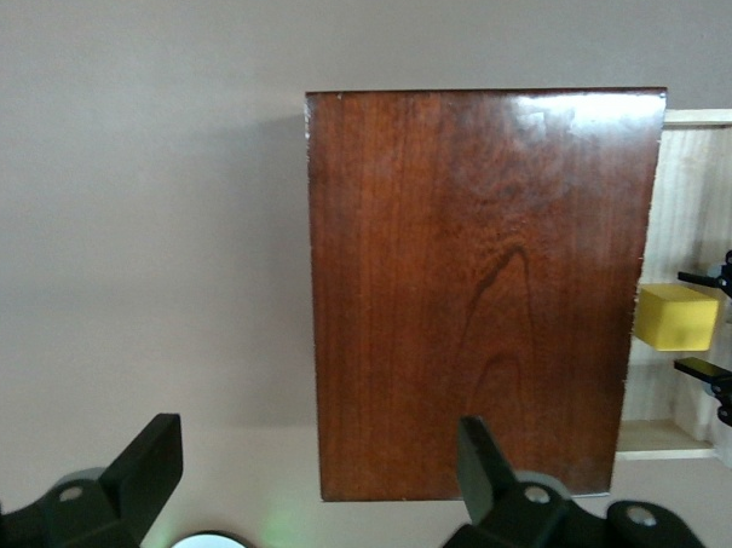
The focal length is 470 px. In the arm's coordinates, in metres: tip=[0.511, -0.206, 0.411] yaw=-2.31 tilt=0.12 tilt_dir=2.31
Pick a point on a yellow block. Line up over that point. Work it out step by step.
Yellow block: pixel (674, 315)
Going straight down, the gripper lands at: (338, 287)
Gap right in the picture ≈ 0.295 m
Gap up in the picture ≈ -0.041 m
Picture right, in the arm's axes = (cos(yaw), sin(yaw)) = (cos(-2.31), sin(-2.31)) = (-0.674, -0.739)
Picture up, in the arm's axes = (-sin(yaw), cos(yaw)) = (0.739, -0.674)
Move = gap right × picture right + gap up × picture up = 0.295 × (-0.674, -0.739) + (-0.041) × (0.739, -0.674) = (-0.229, -0.190) m
New position = tip + move = (0.511, -0.206) + (-0.229, -0.190) = (0.282, -0.396) m
Length of the move = √((-0.229)² + (-0.190)²) = 0.298 m
Already lined up (within 0.02 m)? 0.298 ≥ 0.02, so no
